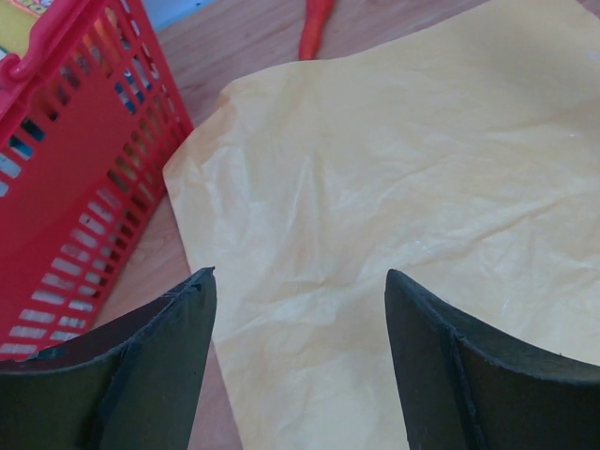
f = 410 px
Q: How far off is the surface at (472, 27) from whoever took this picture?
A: around 509 mm
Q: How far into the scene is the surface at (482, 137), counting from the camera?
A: around 445 mm
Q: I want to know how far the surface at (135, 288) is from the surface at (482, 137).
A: around 418 mm
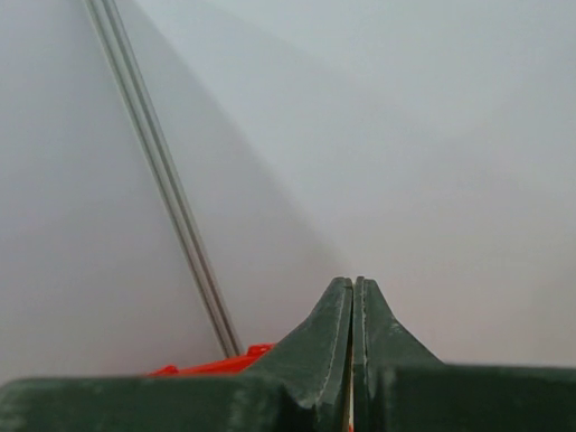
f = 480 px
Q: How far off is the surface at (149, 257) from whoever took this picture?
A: around 907 mm
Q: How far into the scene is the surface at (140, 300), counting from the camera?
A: around 895 mm
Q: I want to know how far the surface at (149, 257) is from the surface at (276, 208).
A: around 273 mm
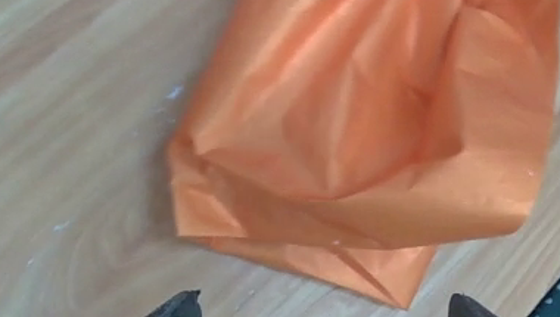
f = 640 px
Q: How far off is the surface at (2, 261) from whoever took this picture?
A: around 275 mm
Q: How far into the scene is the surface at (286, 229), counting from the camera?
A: around 259 mm
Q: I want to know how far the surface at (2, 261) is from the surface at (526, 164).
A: around 217 mm
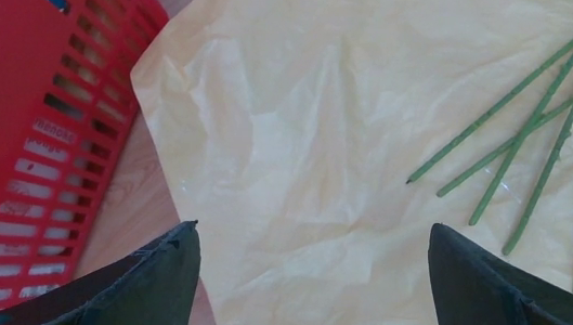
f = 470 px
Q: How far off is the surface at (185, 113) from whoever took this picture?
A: around 367 mm
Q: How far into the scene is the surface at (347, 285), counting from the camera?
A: around 340 mm
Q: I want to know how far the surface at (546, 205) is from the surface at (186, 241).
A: around 272 mm
